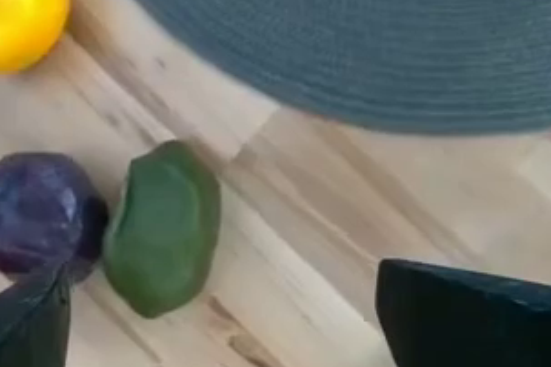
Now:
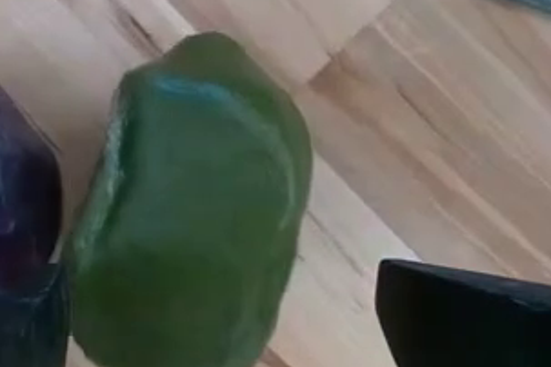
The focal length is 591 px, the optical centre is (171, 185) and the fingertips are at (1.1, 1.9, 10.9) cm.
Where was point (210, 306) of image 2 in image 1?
[166, 260]
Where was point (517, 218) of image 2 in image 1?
[341, 227]
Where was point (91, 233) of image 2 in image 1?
[113, 230]
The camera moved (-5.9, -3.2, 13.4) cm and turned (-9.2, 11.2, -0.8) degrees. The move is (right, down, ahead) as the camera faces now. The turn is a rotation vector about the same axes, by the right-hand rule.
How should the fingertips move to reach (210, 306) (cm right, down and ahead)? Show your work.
In image 1: (166, 260)
Lens distortion: small
Without the rotation = (166, 260) rotated by (9.2, -11.2, 0.8) degrees = (49, 164)
Parallax in x = 49 - 210 = -161 px
Pixels from centre = 49 - 171 = -122 px
Depth = (focal length × move right - pixels from centre × move ahead) / parallax = (591 × (-5.9) - (-122) × 13.4) / (-161) = (-3486.9 - (-1634.8)) / (-161) = -1852.1 / (-161) = 11.5 cm
Right of the camera = (x - centre x) × depth / focal length = (210 - 171) × 11.5 / 591 = 0.8 cm
Down from the camera = (y - centre y) × depth / focal length = (306 - 185) × 11.5 / 591 = 2.4 cm
From the fingertips = (right, down, depth) - fingertips = (0.8, 2.4, 11.5) - (1.1, 1.9, 10.9) = (-0.3, 0.5, 0.6) cm
Between the fingers? yes
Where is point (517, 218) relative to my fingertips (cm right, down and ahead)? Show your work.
In image 1: (341, 227)
Lens distortion: small
Without the rotation = (341, 227) rotated by (9.2, -11.2, 0.8) degrees = (221, 133)
Parallax in x = 221 - 517 = -296 px
Pixels from centre = 221 - 171 = 50 px
Depth = (focal length × move right - pixels from centre × move ahead) / parallax = (591 × (-5.9) - 50 × 13.4) / (-296) = (-3486.9 - 670) / (-296) = -4156.9 / (-296) = 14.0 cm
Right of the camera = (x - centre x) × depth / focal length = (517 - 171) × 14.0 / 591 = 8.2 cm
Down from the camera = (y - centre y) × depth / focal length = (218 - 185) × 14.0 / 591 = 0.8 cm
From the fingertips = (right, down, depth) - fingertips = (8.2, 0.8, 14.0) - (1.1, 1.9, 10.9) = (7.1, -1.1, 3.1) cm
Between the fingers? no
